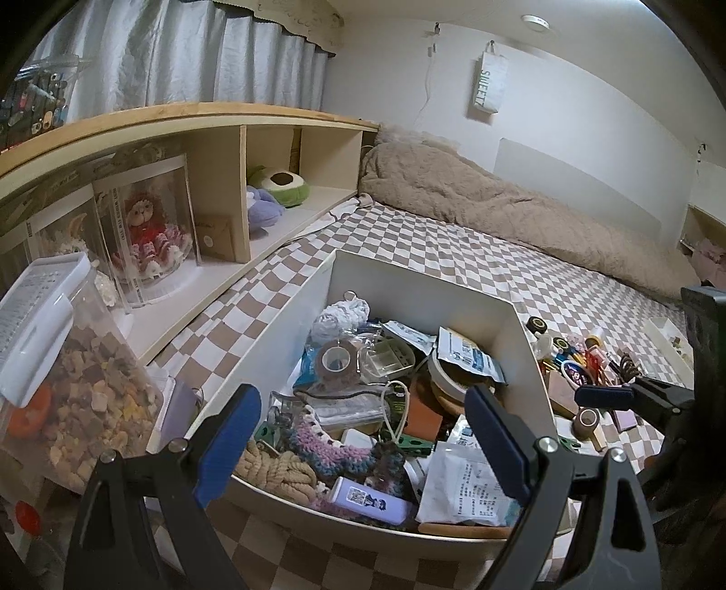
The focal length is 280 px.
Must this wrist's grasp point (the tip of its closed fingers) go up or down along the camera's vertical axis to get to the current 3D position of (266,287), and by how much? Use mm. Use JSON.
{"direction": "up", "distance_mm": 75}

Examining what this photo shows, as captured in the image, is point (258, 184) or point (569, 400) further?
point (258, 184)

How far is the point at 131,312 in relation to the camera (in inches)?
12.65

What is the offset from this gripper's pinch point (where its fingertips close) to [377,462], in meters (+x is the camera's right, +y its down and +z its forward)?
(0.014, 0.081, 0.061)

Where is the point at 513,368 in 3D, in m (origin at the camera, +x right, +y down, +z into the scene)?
(0.185, 0.069, 0.295)

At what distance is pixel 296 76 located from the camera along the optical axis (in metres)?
0.784

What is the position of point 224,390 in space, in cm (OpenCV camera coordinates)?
(-9.0, 5.2, 16.5)

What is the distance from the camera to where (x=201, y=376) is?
0.966 ft

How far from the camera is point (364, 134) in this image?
1014 mm

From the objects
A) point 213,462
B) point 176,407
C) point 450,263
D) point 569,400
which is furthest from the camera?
point 450,263

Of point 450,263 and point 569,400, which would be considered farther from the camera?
point 450,263

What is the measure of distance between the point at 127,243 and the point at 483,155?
1.360 metres

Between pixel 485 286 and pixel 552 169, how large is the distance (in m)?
0.952

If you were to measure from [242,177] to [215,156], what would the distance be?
0.206 ft

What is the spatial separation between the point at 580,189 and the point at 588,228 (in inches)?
11.76

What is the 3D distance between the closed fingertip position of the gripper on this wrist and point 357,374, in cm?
14.1

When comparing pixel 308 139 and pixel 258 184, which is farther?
pixel 308 139

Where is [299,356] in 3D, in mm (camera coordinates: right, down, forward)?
(-74, 55, 331)

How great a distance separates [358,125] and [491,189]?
0.572 m

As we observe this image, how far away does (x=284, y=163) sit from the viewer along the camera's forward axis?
0.915m

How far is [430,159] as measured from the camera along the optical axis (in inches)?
36.79

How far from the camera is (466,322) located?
37.8cm

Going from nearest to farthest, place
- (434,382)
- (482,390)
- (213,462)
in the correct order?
(213,462) → (482,390) → (434,382)

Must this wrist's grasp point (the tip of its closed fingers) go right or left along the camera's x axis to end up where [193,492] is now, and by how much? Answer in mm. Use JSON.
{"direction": "left", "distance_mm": 44}

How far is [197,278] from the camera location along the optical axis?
0.417 meters

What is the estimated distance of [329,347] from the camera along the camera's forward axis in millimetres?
287

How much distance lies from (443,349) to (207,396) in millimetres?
279
